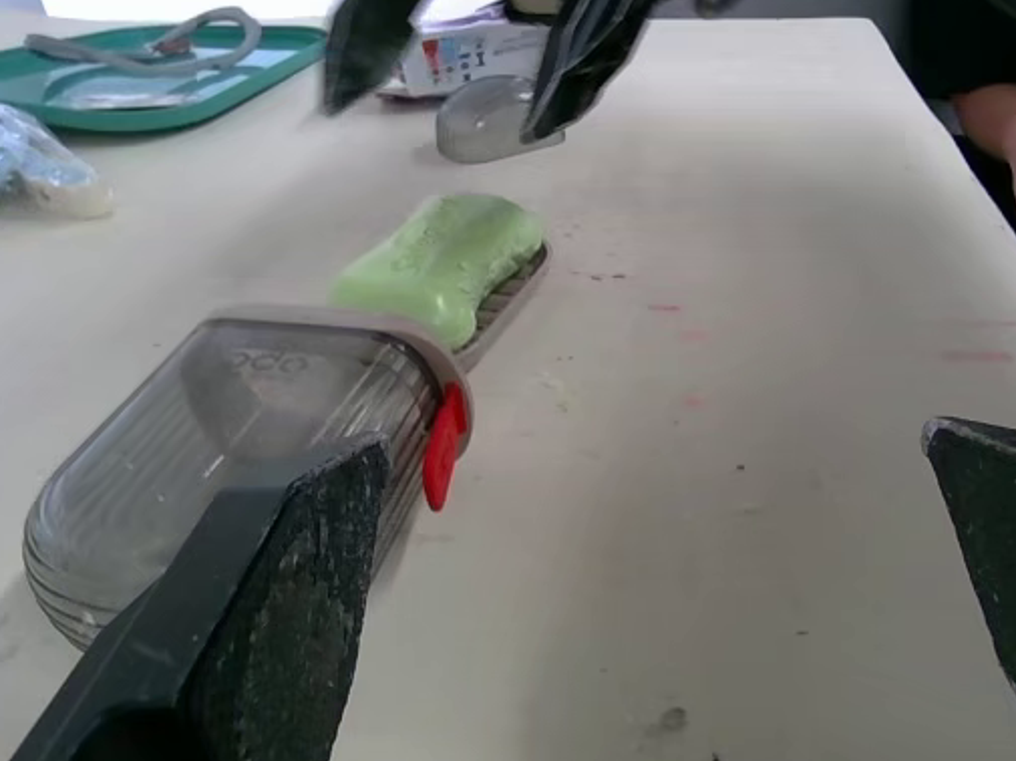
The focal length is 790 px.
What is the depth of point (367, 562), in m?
0.094
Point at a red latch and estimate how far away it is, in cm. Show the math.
Position in the image: (445, 447)
Edge pixels: (427, 502), (459, 388)
Span in the image = √((459 - 427)² + (502 - 388)²) = 118 px
Real span ≈ 2.8 cm
Depth = focal length · real span / span in the image = 790 · 2.8 / 118 = 18.7 cm
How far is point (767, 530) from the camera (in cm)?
17.7
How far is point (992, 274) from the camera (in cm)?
26.5
